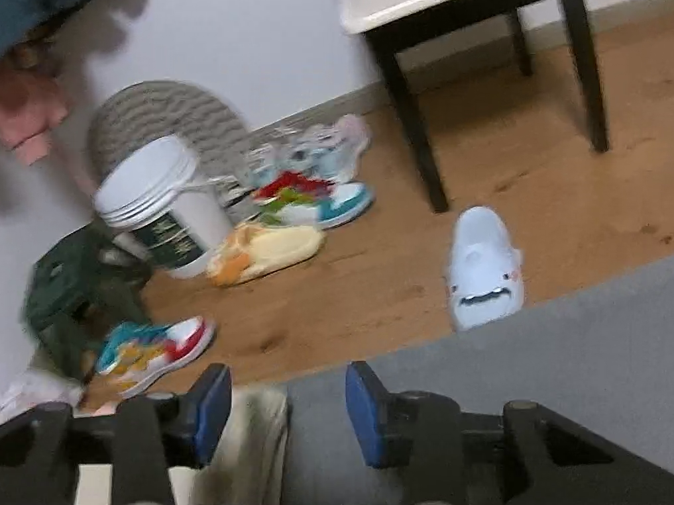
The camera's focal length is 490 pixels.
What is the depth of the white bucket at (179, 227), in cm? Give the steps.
True span ≈ 20.4 cm
Edges: (137, 241), (203, 176)
Span in the image = √((203 - 137)² + (241 - 176)²) = 93 px
Distance from the camera = focal length · true span / span in the image = 490 · 20.4 / 93 = 107.5 cm
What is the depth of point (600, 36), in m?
1.008
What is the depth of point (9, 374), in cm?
103.3
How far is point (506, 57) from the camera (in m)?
1.107
